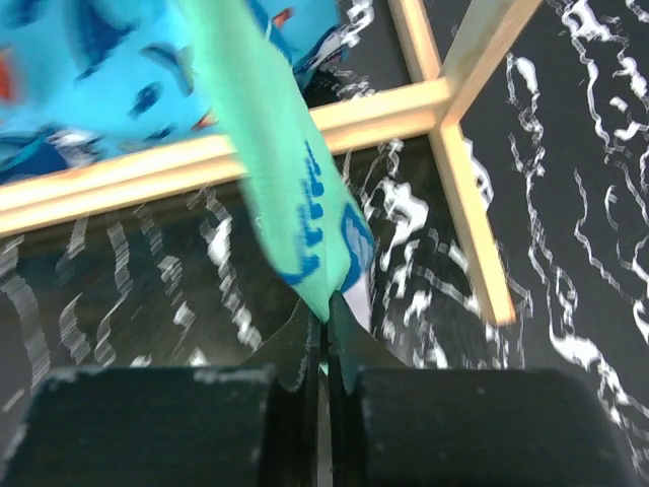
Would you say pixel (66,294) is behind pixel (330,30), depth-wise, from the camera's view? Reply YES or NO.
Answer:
YES.
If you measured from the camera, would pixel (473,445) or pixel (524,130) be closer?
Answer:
pixel (473,445)
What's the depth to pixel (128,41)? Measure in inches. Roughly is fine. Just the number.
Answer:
7
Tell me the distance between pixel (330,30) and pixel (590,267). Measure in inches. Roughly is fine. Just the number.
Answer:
9
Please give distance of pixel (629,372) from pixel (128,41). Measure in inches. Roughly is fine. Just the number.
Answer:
13
